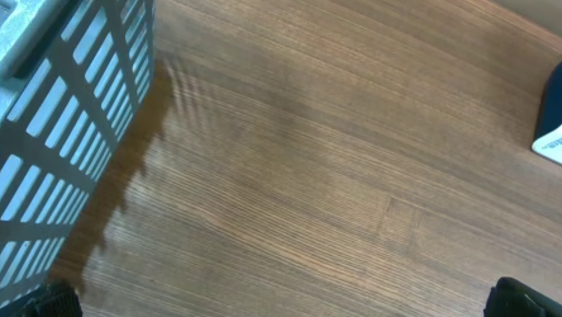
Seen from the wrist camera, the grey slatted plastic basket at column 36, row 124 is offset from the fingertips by 0.101 m to the left.
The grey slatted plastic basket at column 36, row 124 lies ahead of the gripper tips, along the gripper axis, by 0.085 m.
